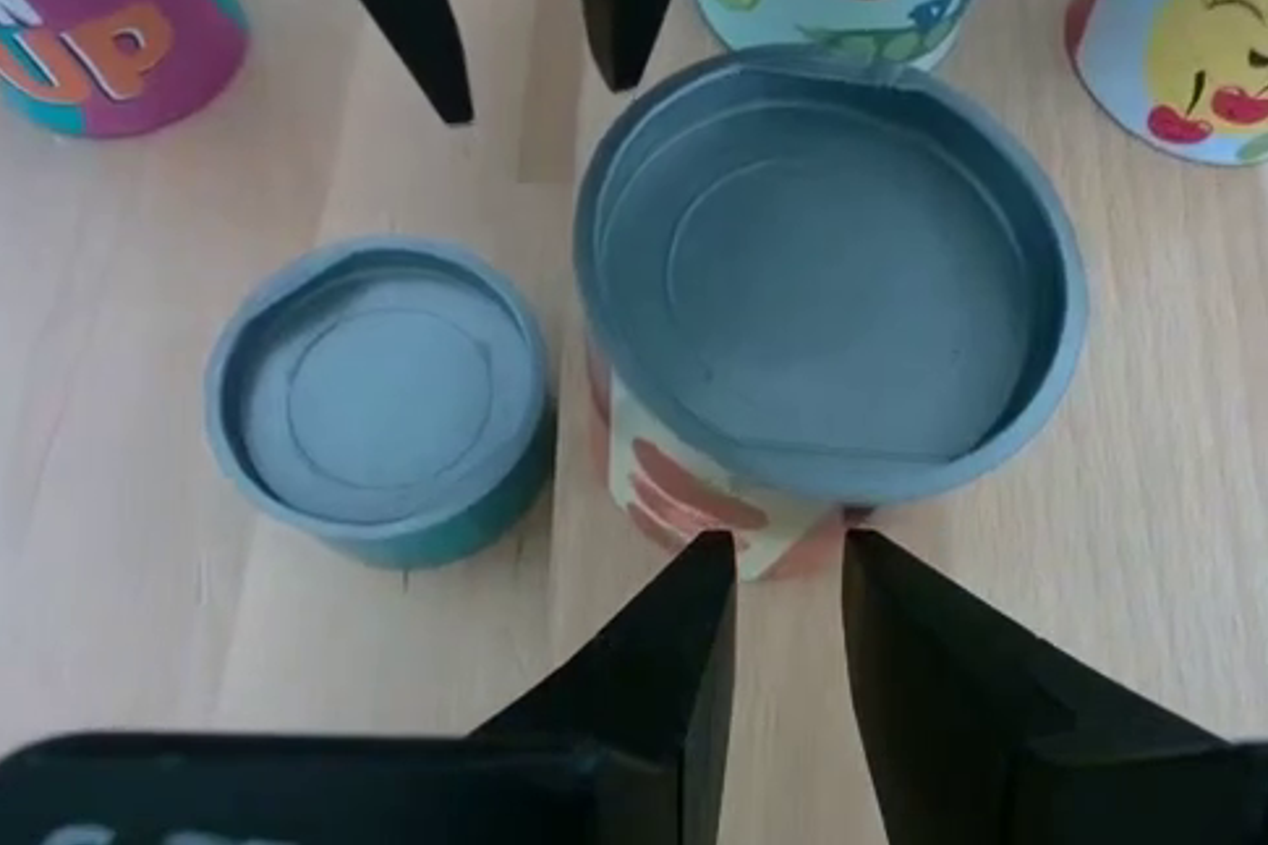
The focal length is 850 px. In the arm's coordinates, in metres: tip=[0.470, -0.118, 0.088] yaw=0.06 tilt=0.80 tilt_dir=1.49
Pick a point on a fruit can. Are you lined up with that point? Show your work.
Fruit can: pixel (1245, 40)
Where the gripper would land if lowered straight down: (783, 562)
Offset right in the picture ≈ 0.096 m
Offset up in the picture ≈ 0.106 m
Picture right, in the arm's axes = (cos(yaw), sin(yaw)) = (cos(0.06), sin(0.06)) = (0.998, 0.060)
Picture up, in the arm's axes = (-sin(yaw), cos(yaw)) = (-0.060, 0.998)
Move = offset right × picture right + offset up × picture up = 0.096 × (0.998, 0.060) + 0.106 × (-0.060, 0.998) = (0.089, 0.112) m
New position = tip + move = (0.470, -0.118) + (0.089, 0.112) = (0.559, -0.006) m
Length of the move = √(0.089² + 0.112²) = 0.143 m
Lined up (within 0.02 m)? 0.143 ≥ 0.02, so no
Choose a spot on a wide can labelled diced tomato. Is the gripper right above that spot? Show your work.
Wide can labelled diced tomato: pixel (830, 275)
Where the gripper would land if lowered straight down: (783, 562)
Offset right in the picture ≈ 0.005 m
Offset up in the picture ≈ 0.037 m
Picture right, in the arm's axes = (cos(yaw), sin(yaw)) = (cos(0.06), sin(0.06)) = (0.998, 0.060)
Picture up, in the arm's axes = (-sin(yaw), cos(yaw)) = (-0.060, 0.998)
Move = offset right × picture right + offset up × picture up = 0.005 × (0.998, 0.060) + 0.037 × (-0.060, 0.998) = (0.003, 0.037) m
New position = tip + move = (0.470, -0.118) + (0.003, 0.037) = (0.473, -0.081) m
Length of the move = √(0.003² + 0.037²) = 0.037 m
Lined up (within 0.02 m)? 0.037 ≥ 0.02, so no
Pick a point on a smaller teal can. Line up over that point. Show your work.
Smaller teal can: pixel (385, 406)
Where the gripper would land if lowered straight down: (783, 562)
Offset right in the picture ≈ -0.067 m
Offset up in the picture ≈ 0.046 m
Picture right, in the arm's axes = (cos(yaw), sin(yaw)) = (cos(0.06), sin(0.06)) = (0.998, 0.060)
Picture up, in the arm's axes = (-sin(yaw), cos(yaw)) = (-0.060, 0.998)
Move = offset right × picture right + offset up × picture up = -0.067 × (0.998, 0.060) + 0.046 × (-0.060, 0.998) = (-0.070, 0.042) m
New position = tip + move = (0.470, -0.118) + (-0.070, 0.042) = (0.400, -0.076) m
Length of the move = √((-0.070)² + 0.042²) = 0.082 m
Already lined up (within 0.02 m)? 0.082 ≥ 0.02, so no
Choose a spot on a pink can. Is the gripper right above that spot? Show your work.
Pink can: pixel (98, 30)
Where the gripper would land if lowered straight down: (783, 562)
Offset right in the picture ≈ -0.141 m
Offset up in the picture ≈ 0.129 m
Picture right, in the arm's axes = (cos(yaw), sin(yaw)) = (cos(0.06), sin(0.06)) = (0.998, 0.060)
Picture up, in the arm's axes = (-sin(yaw), cos(yaw)) = (-0.060, 0.998)
Move = offset right × picture right + offset up × picture up = -0.141 × (0.998, 0.060) + 0.129 × (-0.060, 0.998) = (-0.148, 0.120) m
New position = tip + move = (0.470, -0.118) + (-0.148, 0.120) = (0.322, 0.002) m
Length of the move = √((-0.148)² + 0.120²) = 0.191 m
Lined up (within 0.02 m)? 0.191 ≥ 0.02, so no
